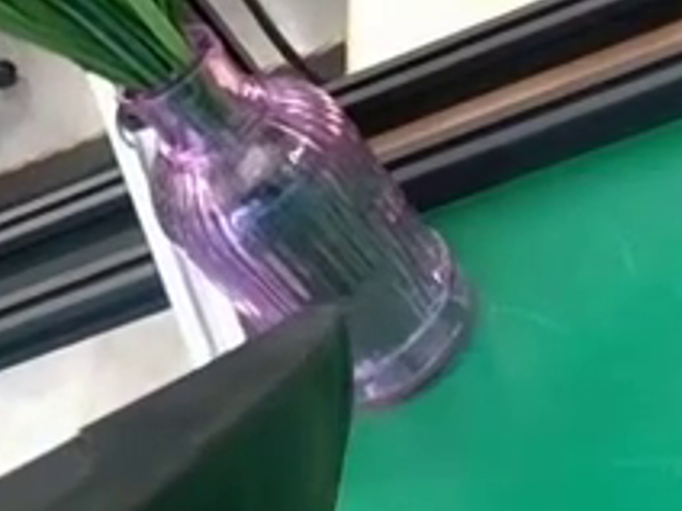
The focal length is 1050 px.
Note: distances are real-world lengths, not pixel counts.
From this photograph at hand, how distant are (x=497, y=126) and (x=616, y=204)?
56 millimetres

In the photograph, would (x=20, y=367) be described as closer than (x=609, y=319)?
No

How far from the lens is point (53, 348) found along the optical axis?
1.509 feet

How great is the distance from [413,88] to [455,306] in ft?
0.37

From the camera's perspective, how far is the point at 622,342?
1.035ft

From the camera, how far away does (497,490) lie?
0.31 meters

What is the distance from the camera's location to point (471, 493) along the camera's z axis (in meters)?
0.31

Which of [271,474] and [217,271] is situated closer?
[271,474]

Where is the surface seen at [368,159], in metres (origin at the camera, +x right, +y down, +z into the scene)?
(0.009, -0.029, 0.314)

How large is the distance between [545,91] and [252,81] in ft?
0.41

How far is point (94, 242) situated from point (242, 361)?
393 mm

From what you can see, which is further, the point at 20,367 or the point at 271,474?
the point at 20,367

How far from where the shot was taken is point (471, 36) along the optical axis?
16.11 inches

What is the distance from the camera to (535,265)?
13.85 inches

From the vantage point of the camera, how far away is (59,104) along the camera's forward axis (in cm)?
247.4

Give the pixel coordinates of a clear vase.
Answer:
(310, 265)

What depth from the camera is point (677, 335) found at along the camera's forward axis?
0.31 meters

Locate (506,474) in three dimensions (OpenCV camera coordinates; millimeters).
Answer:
(50, 65, 311)
